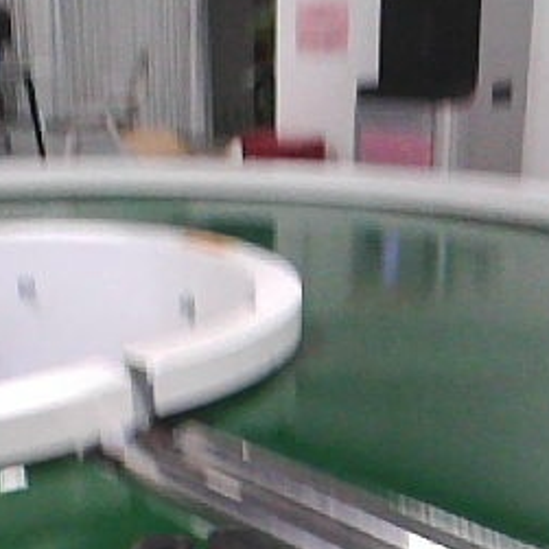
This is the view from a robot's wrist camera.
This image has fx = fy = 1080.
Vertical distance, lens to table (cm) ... 26.8
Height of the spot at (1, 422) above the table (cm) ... 3.1
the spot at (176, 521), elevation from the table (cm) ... 0.0
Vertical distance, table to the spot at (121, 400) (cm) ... 2.6
